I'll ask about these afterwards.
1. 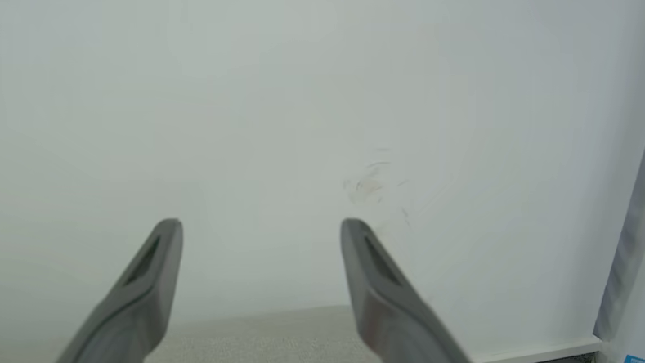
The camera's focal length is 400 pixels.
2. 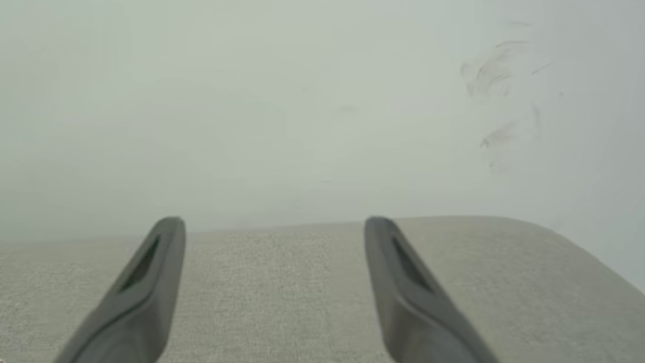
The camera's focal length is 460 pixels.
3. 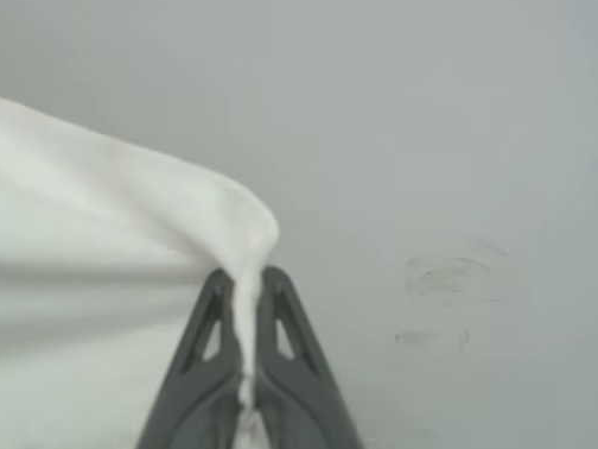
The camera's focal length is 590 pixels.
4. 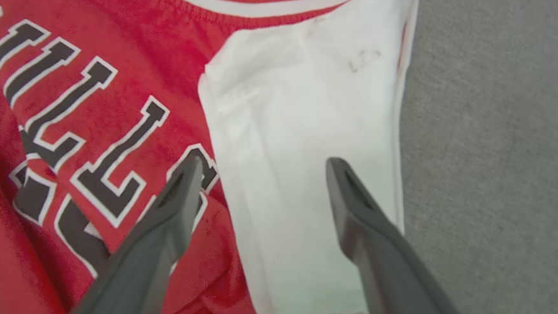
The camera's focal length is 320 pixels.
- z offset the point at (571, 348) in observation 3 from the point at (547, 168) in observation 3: 12.7 centimeters
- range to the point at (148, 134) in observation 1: 54.2 centimeters
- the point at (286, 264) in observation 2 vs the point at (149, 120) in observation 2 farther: the point at (149, 120) in observation 2
